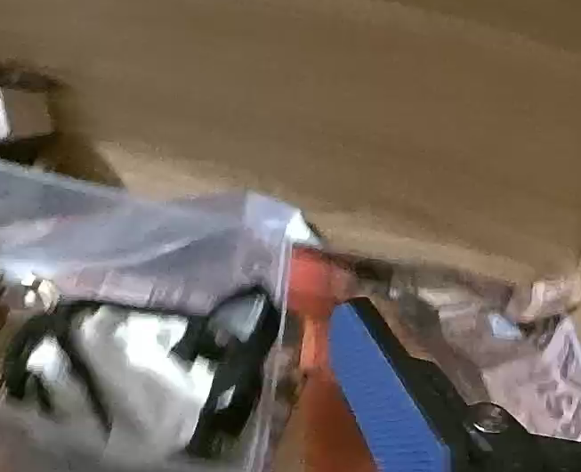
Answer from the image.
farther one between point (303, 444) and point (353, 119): point (353, 119)
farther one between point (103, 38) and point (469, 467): point (103, 38)
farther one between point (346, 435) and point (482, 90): point (482, 90)
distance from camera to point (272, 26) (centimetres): 33.9
